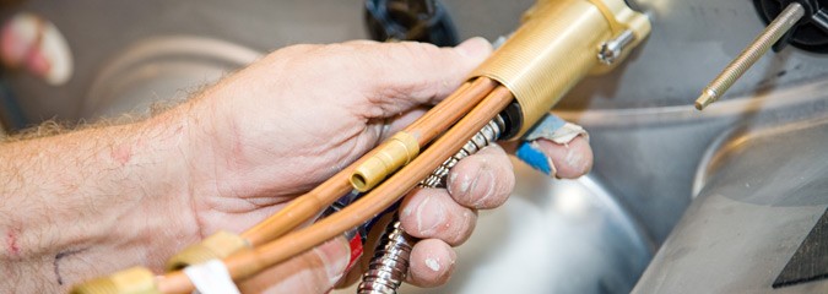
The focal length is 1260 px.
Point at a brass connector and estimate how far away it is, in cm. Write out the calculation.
Pixel: (207, 250)
Opposite edges: (167, 263), (243, 239)
Size in pixels = √((243 − 167)² + (263 − 239)²) = 80 px
True size ≈ 3.5 cm
Distance from the camera = focal length × true size / size in pixels = 1260 × 3.5 / 80 = 55.1 cm
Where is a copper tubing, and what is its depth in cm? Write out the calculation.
Pixel: (342, 178)
Opposite edges: (249, 241), (494, 82)
Size in pixels = √((494 − 249)² + (241 − 82)²) = 292 px
True size ≈ 14.0 cm
Distance from the camera = focal length × true size / size in pixels = 1260 × 14.0 / 292 = 60.4 cm
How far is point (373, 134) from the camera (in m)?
0.760
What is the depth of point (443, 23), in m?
0.861
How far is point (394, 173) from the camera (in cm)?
62.4
